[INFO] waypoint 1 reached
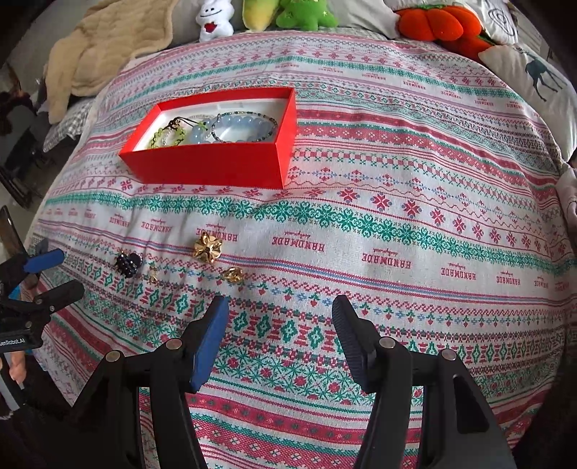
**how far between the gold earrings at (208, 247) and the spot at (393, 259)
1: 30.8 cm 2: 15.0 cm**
2

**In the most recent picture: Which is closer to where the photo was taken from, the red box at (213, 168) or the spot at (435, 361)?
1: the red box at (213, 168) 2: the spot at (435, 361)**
2

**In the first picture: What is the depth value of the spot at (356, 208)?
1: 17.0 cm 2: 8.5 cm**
1

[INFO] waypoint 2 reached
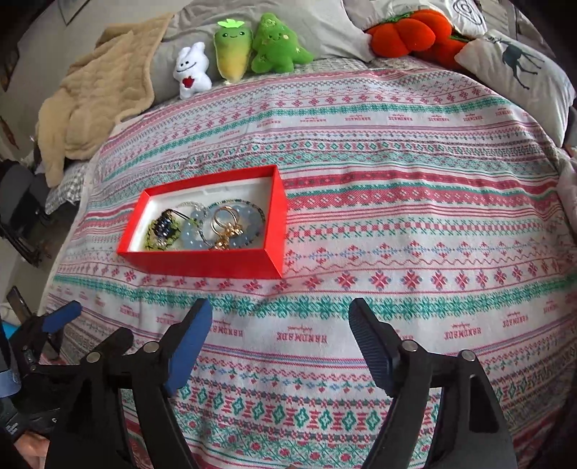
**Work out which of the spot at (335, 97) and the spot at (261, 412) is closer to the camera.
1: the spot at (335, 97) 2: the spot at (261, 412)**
2

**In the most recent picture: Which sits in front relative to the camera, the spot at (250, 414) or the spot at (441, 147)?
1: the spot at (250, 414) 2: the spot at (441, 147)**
1

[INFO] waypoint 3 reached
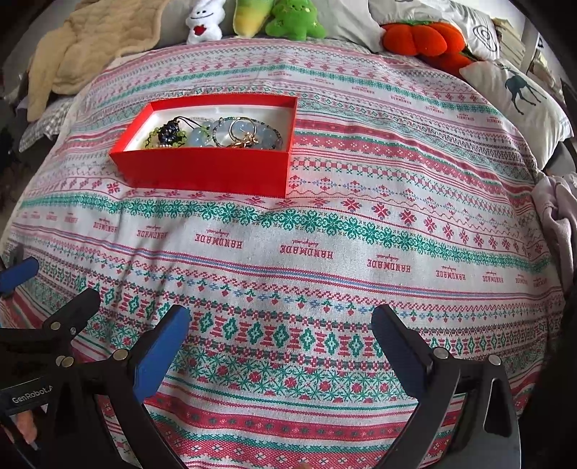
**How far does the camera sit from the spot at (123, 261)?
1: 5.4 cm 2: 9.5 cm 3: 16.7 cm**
3

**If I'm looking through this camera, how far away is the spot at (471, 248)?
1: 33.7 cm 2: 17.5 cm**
2

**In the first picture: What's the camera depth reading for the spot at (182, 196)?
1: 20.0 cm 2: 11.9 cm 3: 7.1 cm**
1

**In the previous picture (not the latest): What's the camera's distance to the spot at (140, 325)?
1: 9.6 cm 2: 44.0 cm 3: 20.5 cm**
3

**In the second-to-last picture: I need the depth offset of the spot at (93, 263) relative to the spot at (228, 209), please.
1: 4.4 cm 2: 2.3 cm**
1

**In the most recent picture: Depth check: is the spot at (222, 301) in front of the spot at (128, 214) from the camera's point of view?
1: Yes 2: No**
1

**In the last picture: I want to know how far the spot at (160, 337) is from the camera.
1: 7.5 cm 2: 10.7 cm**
1

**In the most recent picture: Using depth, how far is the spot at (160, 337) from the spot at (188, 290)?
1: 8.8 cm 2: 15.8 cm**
1

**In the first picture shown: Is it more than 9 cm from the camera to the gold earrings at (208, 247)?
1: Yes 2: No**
1

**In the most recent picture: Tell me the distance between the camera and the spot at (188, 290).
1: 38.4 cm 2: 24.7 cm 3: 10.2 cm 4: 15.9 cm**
4

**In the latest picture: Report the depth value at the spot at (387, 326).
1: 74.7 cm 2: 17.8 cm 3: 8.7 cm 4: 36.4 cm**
3

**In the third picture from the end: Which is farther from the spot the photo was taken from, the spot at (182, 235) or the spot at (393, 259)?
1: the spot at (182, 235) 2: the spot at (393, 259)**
1

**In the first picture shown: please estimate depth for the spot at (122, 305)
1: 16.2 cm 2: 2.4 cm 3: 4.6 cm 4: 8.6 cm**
1

